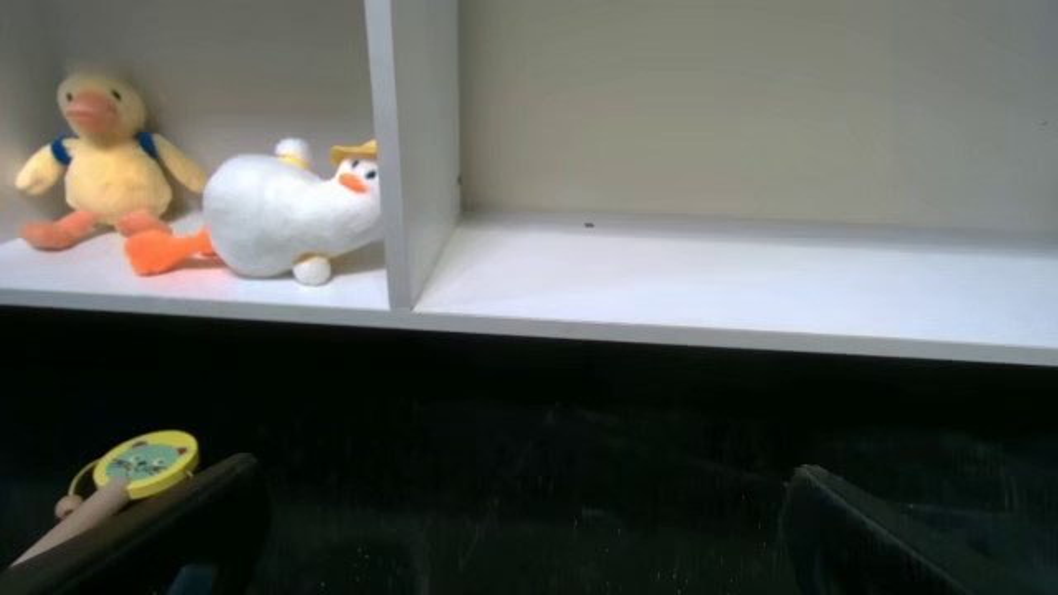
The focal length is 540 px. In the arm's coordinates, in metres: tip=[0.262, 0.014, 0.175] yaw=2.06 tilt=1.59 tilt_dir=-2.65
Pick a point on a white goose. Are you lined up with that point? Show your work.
White goose: pixel (290, 217)
Going straight down, the gripper lands: below the image
Gap right in the image ≈ -0.142 m
Gap up in the image ≈ 0.221 m
Image right, in the arm's axes = (cos(yaw), sin(yaw)) = (cos(2.06), sin(2.06)) = (-0.470, 0.883)
Image up, in the arm's axes = (-sin(yaw), cos(yaw)) = (-0.883, -0.470)
Move = gap right * image right + gap up * image up = -0.142 * (-0.470, 0.883) + 0.221 * (-0.883, -0.470) = (-0.128, -0.229) m
New position = tip + move = (0.262, 0.014) + (-0.128, -0.229) = (0.134, -0.215) m
Length of the move = sqrt((-0.128)^2 + (-0.229)^2) = 0.262 m
Lined up (within 0.02 m)? 0.262 >= 0.02, so no
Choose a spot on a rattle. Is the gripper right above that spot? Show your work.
Rattle: pixel (141, 463)
Going straight down, the gripper lands: below the image
Gap right in the image ≈ -0.216 m
Gap up in the image ≈ 0.145 m
Image right, in the arm's axes = (cos(yaw), sin(yaw)) = (cos(2.06), sin(2.06)) = (-0.470, 0.883)
Image up, in the arm's axes = (-sin(yaw), cos(yaw)) = (-0.883, -0.470)
Move = gap right * image right + gap up * image up = -0.216 * (-0.470, 0.883) + 0.145 * (-0.883, -0.470) = (-0.027, -0.259) m
New position = tip + move = (0.262, 0.014) + (-0.027, -0.259) = (0.235, -0.245) m
Length of the move = sqrt((-0.027)^2 + (-0.259)^2) = 0.260 m
Lined up (within 0.02 m)? 0.260 >= 0.02, so no
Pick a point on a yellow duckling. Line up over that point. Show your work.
Yellow duckling: pixel (100, 139)
Going straight down, the gripper lands: below the image
Gap right in the image ≈ -0.308 m
Gap up in the image ≈ 0.308 m
Image right, in the arm's axes = (cos(yaw), sin(yaw)) = (cos(2.06), sin(2.06)) = (-0.470, 0.883)
Image up, in the arm's axes = (-sin(yaw), cos(yaw)) = (-0.883, -0.470)
Move = gap right * image right + gap up * image up = -0.308 * (-0.470, 0.883) + 0.308 * (-0.883, -0.470) = (-0.127, -0.417) m
New position = tip + move = (0.262, 0.014) + (-0.127, -0.417) = (0.135, -0.403) m
Length of the move = sqrt((-0.127)^2 + (-0.417)^2) = 0.436 m
Lined up to begin with (within 0.02 m)? 0.436 >= 0.02, so no
